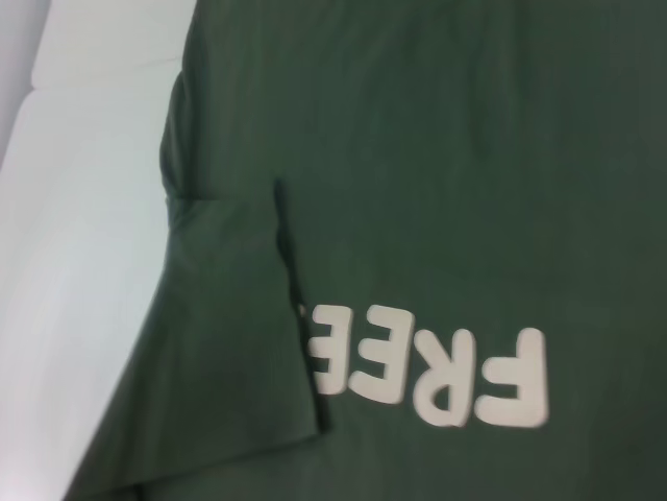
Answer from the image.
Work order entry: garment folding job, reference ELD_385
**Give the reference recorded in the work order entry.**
The reference is ELD_385.

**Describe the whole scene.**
A piece of dark fabric, apparently a garment, lies spread over a pale surface. Printed lettering on it appears upside down, and a flap of the fabric, which looks like a sleeve, lies at the left.

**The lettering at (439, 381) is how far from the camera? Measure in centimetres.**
33.7

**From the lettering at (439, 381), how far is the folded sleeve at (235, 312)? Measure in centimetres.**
16.8

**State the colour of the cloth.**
The cloth is dark green.

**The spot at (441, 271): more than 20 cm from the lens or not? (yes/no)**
yes

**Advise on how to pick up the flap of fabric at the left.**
Pinch the loose edge of the flap gently and lift it slowly so the cloth doesn't bunch up.

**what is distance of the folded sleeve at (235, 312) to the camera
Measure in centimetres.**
44.4

